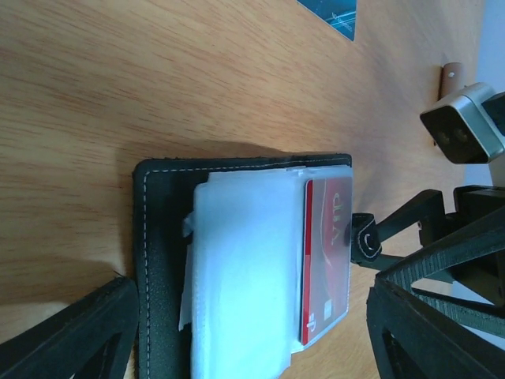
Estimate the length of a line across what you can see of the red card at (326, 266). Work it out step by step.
Physical span ≈ 8.8 cm
Edge pixels: (324, 332), (329, 178)
Span in pixels = √((329 - 324)² + (332 - 178)²) = 154 px
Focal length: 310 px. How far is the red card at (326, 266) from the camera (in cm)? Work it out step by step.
Depth = focal length · physical span / span in pixels = 310 · 8.8 / 154 = 17.7 cm
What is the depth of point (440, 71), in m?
0.40
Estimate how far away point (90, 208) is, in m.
0.09
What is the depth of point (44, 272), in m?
0.08
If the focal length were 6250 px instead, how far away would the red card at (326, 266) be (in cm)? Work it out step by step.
Depth = focal length · physical span / span in pixels = 6250 · 8.8 / 154 = 357.1 cm
